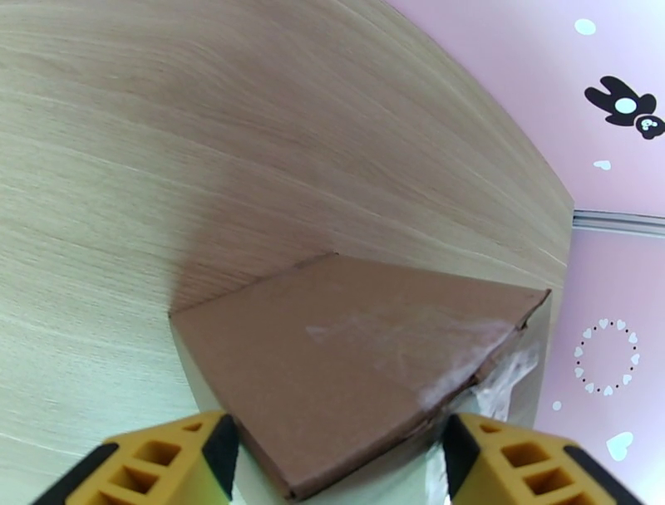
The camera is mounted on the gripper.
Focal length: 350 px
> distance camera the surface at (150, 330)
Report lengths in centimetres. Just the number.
18.7
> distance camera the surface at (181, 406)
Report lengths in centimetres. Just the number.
20.2
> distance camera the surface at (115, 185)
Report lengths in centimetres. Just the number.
16.7
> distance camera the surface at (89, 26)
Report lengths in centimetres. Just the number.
13.2
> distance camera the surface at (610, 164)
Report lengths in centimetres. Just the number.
41.5
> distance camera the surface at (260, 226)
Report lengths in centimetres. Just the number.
22.5
